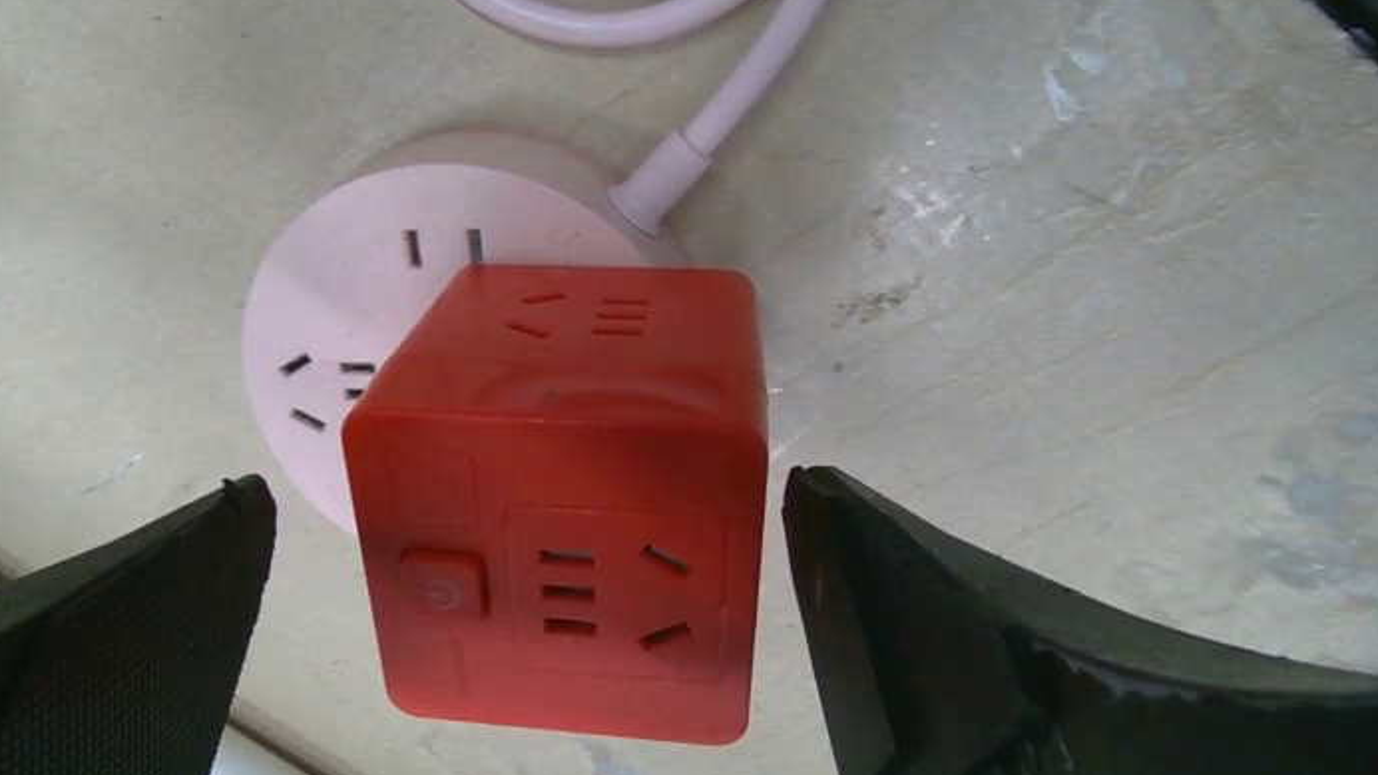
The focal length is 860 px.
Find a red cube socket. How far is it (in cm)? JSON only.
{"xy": [554, 439], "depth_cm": 11.3}
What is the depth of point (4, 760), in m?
0.068
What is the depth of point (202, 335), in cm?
22.1
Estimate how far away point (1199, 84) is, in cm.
16.4
